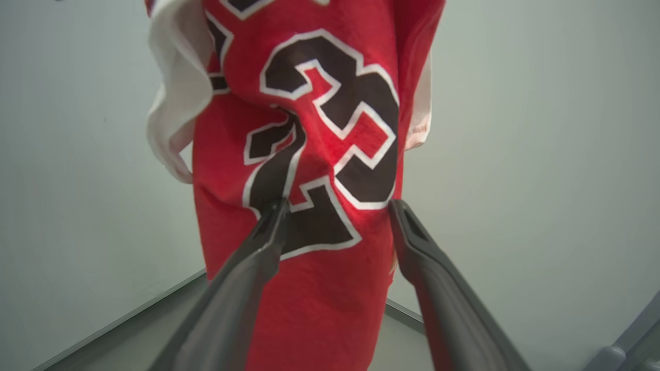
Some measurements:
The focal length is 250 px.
depth from camera for the surface at (107,132)
Measure in centimeters. Number only.
42.8
need distance the surface at (402,316) to the pale grey wall at pixel (542,154)
Measure in centimeters. Number only.
55.4
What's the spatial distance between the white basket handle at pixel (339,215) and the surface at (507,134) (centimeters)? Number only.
not in this picture
How far does the surface at (473,34) sit from the surface at (594,141) (centimeters)? Number only.
28.1
